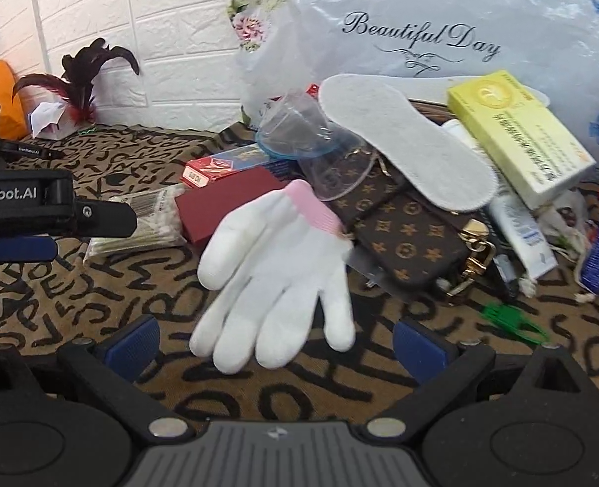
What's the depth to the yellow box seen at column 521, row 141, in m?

Approx. 0.226 m.

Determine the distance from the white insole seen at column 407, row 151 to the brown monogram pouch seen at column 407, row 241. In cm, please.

Approx. 7.2 cm.

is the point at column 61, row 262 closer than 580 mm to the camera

Yes.

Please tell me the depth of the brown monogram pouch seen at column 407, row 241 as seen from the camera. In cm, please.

Approx. 22.8 cm.

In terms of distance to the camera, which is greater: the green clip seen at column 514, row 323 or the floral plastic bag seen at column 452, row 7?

The floral plastic bag.

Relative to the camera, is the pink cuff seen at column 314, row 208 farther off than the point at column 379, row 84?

No.

